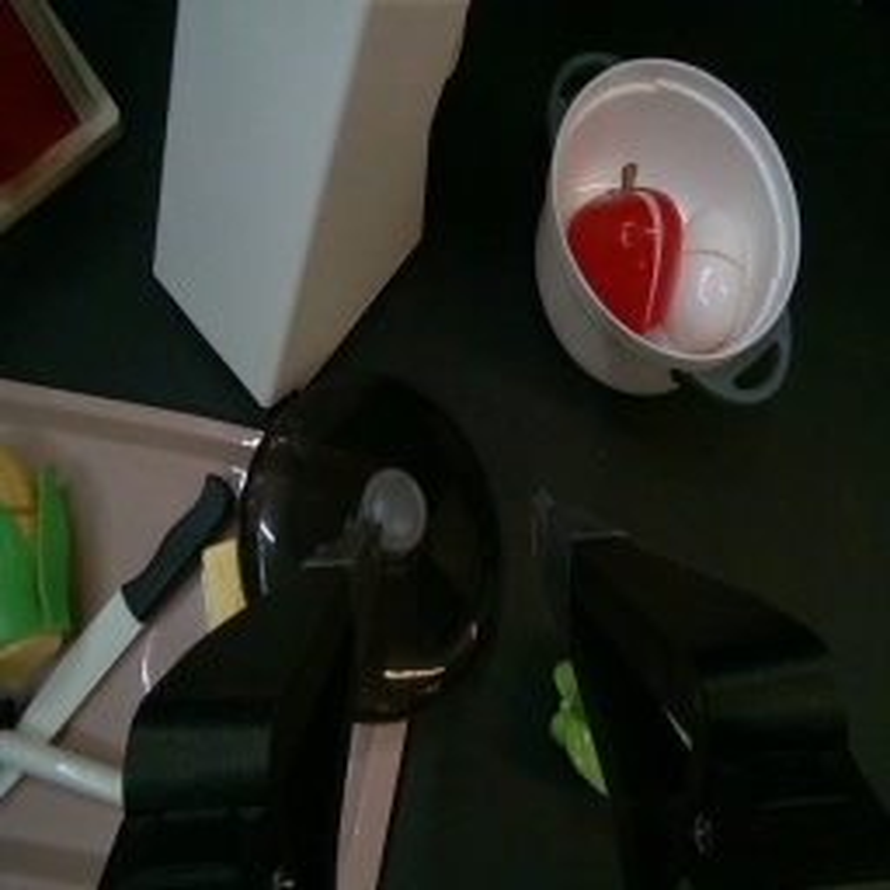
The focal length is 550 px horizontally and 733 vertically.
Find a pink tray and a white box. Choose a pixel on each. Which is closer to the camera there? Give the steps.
Pink tray: at (106, 471), depth ≈ 24.8 cm
White box: at (314, 179), depth ≈ 18.8 cm
Comparison: 18.8 < 24.8
Closer to the camera: white box
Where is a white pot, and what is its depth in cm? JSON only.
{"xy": [596, 338], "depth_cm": 26.0}
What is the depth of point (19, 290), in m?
0.264
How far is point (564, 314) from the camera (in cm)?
26.6
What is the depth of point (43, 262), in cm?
26.8
